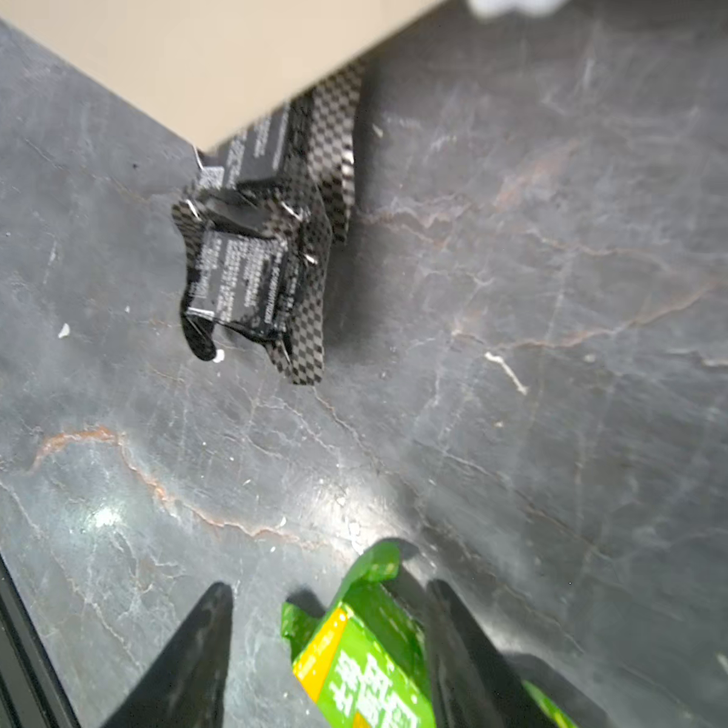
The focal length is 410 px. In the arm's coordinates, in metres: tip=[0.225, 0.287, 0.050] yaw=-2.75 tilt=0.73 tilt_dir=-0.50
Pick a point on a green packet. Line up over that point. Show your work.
Green packet: pixel (364, 655)
Where the gripper would land: (394, 539)
Gap right in the image ≈ -0.003 m
Gap up in the image ≈ -0.027 m
Image right, in the arm's axes = (cos(yaw), sin(yaw)) = (cos(-2.75), sin(-2.75)) = (-0.924, -0.382)
Image up, in the arm's axes = (-sin(yaw), cos(yaw)) = (0.382, -0.924)
Move = gap right × image right + gap up × image up = -0.003 × (-0.924, -0.382) + (-0.027) × (0.382, -0.924) = (-0.008, 0.026) m
Goal = tip + move = (0.225, 0.287) + (-0.008, 0.026) = (0.217, 0.313) m
Distance to move = √((-0.008)² + 0.026²) = 0.027 m
Already lined up (within 0.02 m)? 0.027 ≥ 0.02, so no
